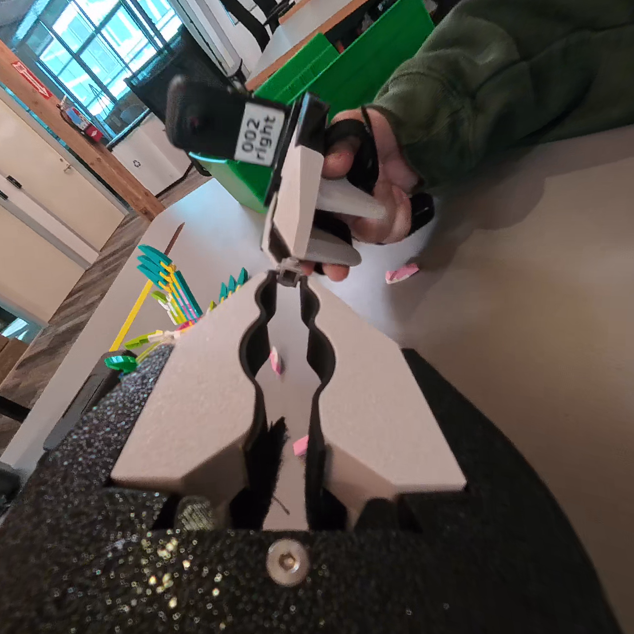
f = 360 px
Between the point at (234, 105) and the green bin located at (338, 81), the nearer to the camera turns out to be the point at (234, 105).
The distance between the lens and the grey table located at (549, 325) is 202 millimetres.
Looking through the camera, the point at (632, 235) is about 210 millimetres away.
